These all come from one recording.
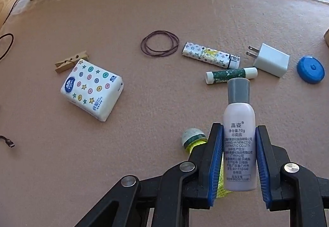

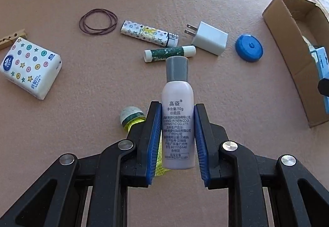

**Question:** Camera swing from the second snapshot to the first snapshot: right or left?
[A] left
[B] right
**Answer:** A

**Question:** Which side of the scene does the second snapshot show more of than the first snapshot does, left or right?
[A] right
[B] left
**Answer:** A

